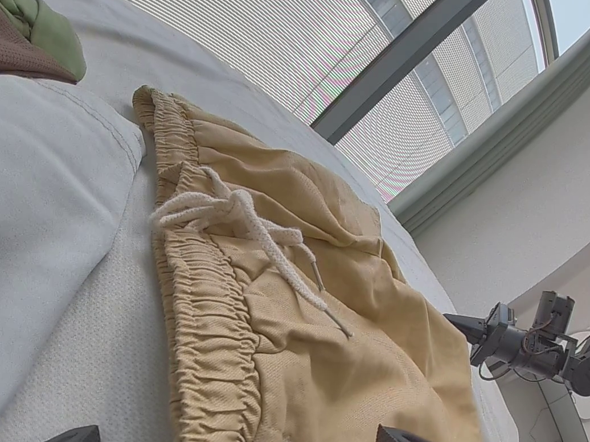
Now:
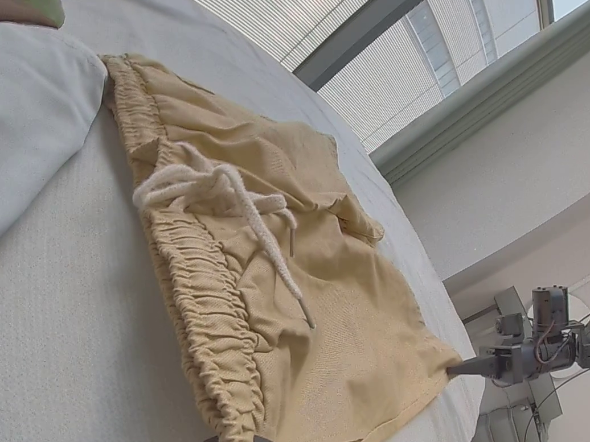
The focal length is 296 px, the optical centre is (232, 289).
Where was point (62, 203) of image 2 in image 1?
[85, 339]
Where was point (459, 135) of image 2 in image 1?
[471, 180]
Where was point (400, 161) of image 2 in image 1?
[416, 211]
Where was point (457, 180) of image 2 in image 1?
[472, 226]
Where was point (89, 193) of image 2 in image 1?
[119, 318]
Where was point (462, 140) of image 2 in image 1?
[474, 185]
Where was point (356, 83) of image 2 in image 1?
[370, 137]
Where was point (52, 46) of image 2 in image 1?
[69, 112]
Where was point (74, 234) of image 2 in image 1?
[104, 389]
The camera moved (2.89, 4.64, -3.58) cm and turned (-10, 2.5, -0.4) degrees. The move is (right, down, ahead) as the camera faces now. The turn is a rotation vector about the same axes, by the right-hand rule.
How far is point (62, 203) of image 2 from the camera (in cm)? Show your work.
Same point in image 1: (85, 339)
Lens distortion: too large to triangulate
Estimated depth ≈ 14.2 cm
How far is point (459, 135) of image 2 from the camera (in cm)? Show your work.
Same point in image 1: (471, 180)
Lens distortion: too large to triangulate
Estimated depth ≈ 160.3 cm
